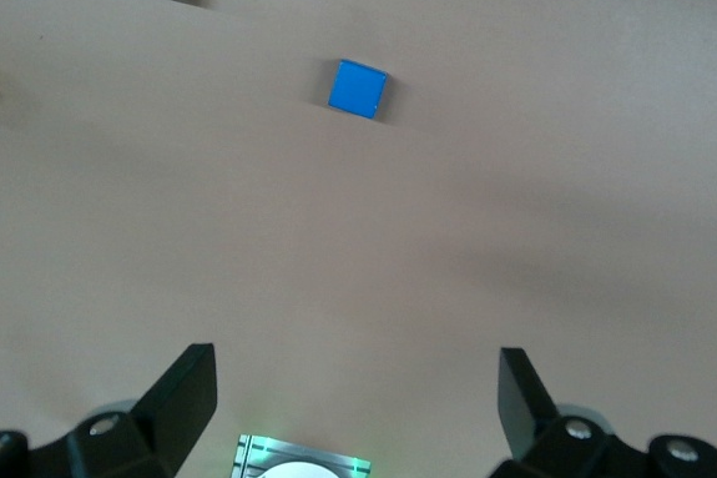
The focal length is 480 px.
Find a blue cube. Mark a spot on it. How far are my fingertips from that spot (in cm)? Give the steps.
Where the fingertips would meet: at (362, 358), depth ≈ 16.4 cm
Blue cube: at (357, 92), depth ≈ 50.6 cm
Ahead = object depth - fingertip depth = 50.6 - 16.4 = 34.2 cm
Right of the fingertips ≈ -2.8 cm
Down from the fingertips ≈ -15.4 cm
Distance = √(ahead² + right² + down²) = √(34.2² + (-2.8)² + (-15.4)²) = 37.6 cm
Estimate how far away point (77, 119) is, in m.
0.564
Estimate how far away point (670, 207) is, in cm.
59.1
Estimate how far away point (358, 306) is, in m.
0.633
